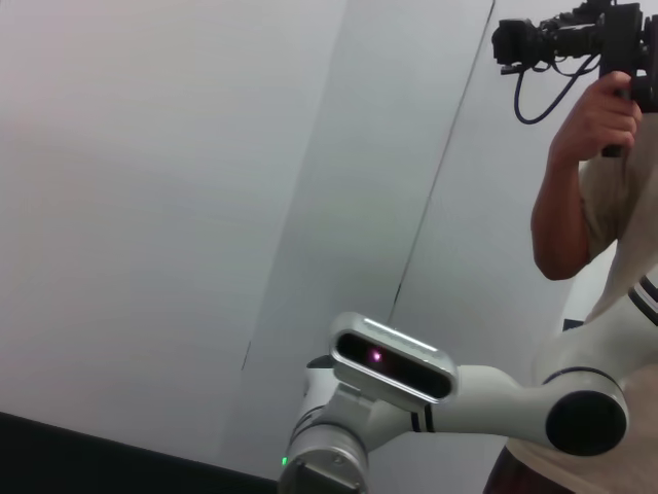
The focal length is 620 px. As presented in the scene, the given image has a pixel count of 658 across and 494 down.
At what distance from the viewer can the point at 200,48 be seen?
31.60 inches

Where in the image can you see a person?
(596, 154)

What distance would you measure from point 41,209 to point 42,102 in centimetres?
13.2

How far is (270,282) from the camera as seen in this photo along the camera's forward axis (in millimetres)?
891

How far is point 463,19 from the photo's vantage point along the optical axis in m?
0.912

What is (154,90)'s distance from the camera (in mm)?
801

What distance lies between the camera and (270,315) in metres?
0.899

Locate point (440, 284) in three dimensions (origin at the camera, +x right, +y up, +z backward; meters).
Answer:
(0.190, -0.056, -1.006)

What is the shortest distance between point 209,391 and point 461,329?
41.9 cm

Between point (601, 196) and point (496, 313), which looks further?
point (496, 313)

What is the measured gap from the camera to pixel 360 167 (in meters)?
0.912

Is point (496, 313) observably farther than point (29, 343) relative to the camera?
Yes

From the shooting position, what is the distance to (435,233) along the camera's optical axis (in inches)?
38.76

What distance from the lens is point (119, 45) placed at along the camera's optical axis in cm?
78.1

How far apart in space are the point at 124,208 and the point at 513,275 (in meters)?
0.624

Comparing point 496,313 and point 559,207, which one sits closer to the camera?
point 559,207

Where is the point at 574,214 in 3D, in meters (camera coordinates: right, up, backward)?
(0.302, 0.042, -0.756)

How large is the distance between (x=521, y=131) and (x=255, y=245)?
461 mm
